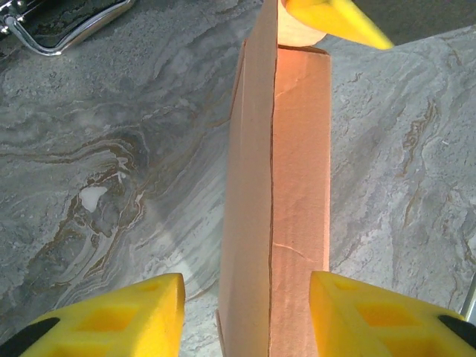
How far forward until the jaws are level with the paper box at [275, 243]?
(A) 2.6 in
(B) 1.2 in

B

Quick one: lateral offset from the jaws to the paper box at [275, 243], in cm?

1.2 cm to the right

